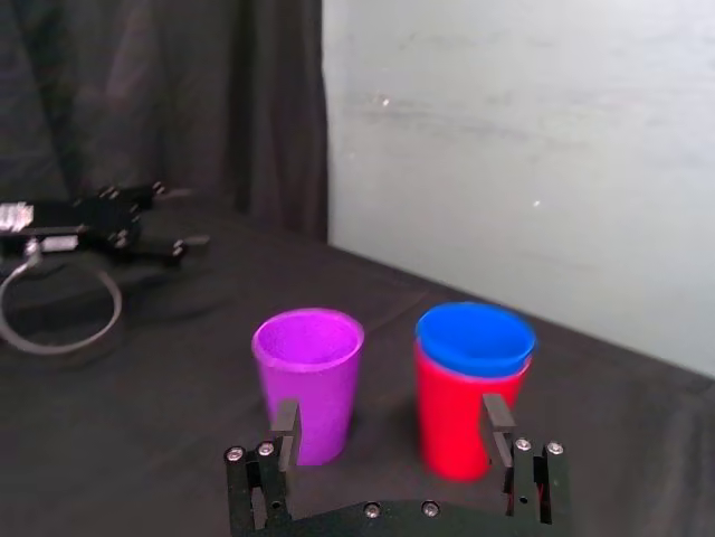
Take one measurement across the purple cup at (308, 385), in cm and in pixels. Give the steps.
Physical size ≈ 5.6 cm
Opposite edges: (260, 378), (354, 393)
Size in the image = √((354 − 260)² + (393 − 378)²) = 95 px
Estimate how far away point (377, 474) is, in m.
0.270
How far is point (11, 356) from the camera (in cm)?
37.0
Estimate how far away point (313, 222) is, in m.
0.965
